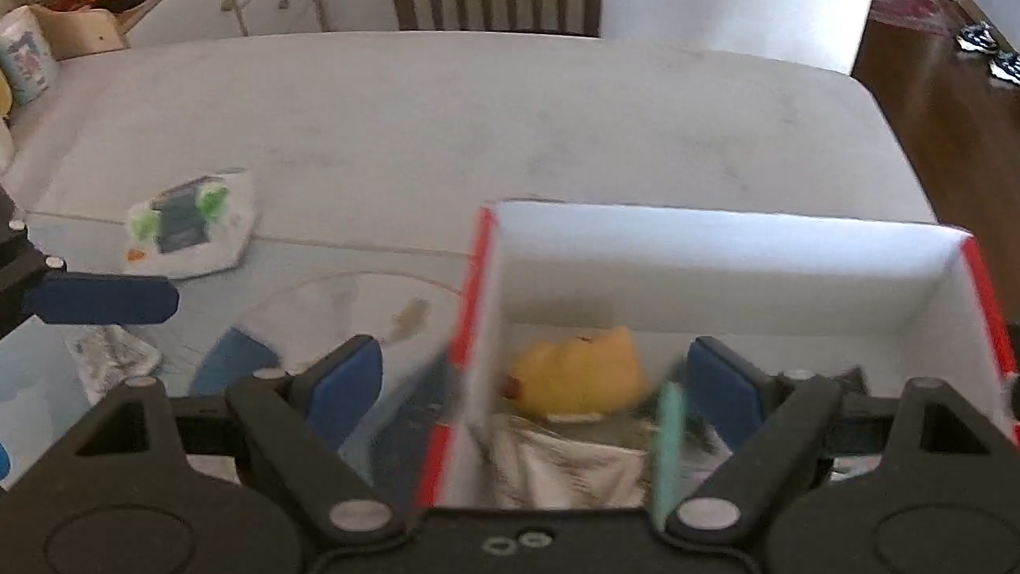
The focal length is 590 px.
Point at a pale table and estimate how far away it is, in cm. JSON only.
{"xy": [471, 110], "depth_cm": 52.5}
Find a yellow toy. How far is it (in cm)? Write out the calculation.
Position in the image: (582, 368)
Edges: (506, 392), (642, 367)
Span in the image = sqrt((642 - 506)**2 + (392 - 367)**2) = 138 px
True span ~ 7.3 cm
Depth = focal length * true span / span in the image = 590 * 7.3 / 138 = 31.2 cm
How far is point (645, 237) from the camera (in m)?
0.30
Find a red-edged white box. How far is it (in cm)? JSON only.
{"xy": [717, 253], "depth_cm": 30.7}
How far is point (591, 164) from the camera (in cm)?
47.1
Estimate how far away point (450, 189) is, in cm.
45.9
